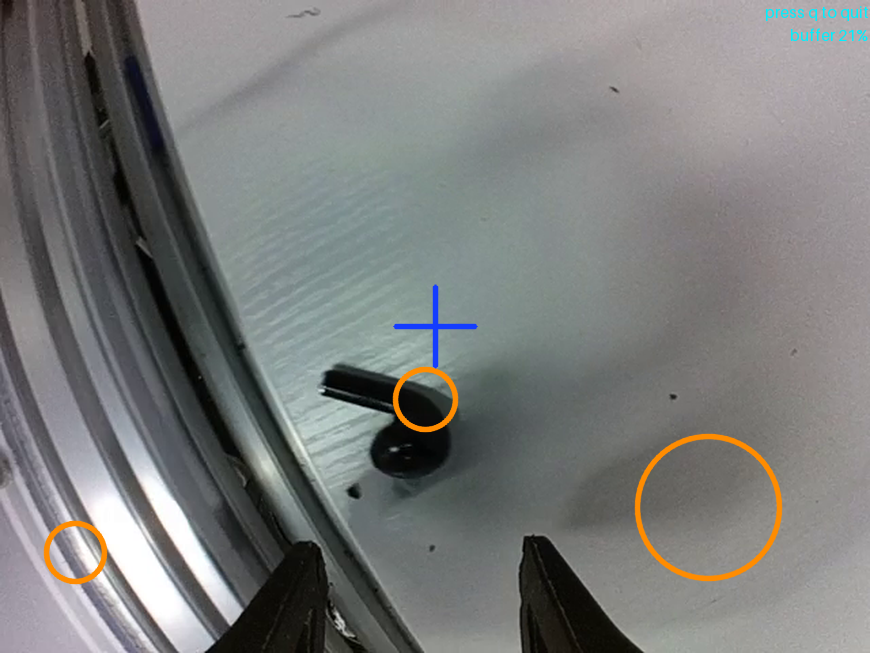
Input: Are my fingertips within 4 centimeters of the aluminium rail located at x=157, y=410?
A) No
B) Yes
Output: A
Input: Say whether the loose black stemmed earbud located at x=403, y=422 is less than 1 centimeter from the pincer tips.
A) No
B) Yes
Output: A
